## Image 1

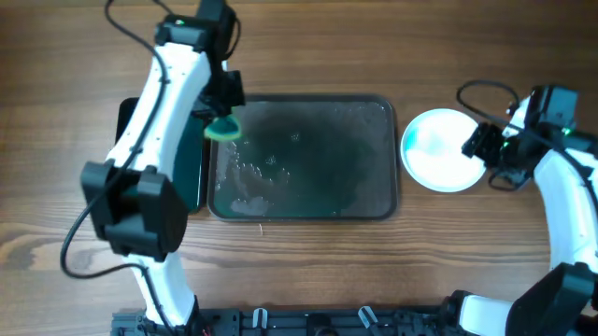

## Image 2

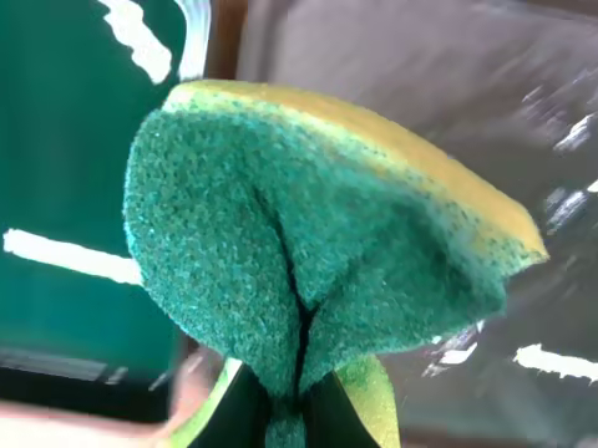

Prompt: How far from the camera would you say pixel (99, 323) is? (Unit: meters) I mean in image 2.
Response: 0.265 m

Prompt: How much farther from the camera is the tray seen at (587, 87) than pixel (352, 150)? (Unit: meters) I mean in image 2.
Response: 0.137 m

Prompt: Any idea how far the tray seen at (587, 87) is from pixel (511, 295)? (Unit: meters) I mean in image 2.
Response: 0.123 m

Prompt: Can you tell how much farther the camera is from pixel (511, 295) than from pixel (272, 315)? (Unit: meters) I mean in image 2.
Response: 0.181 m

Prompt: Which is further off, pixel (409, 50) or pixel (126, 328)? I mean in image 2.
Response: pixel (126, 328)

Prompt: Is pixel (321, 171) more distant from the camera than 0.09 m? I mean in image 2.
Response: no

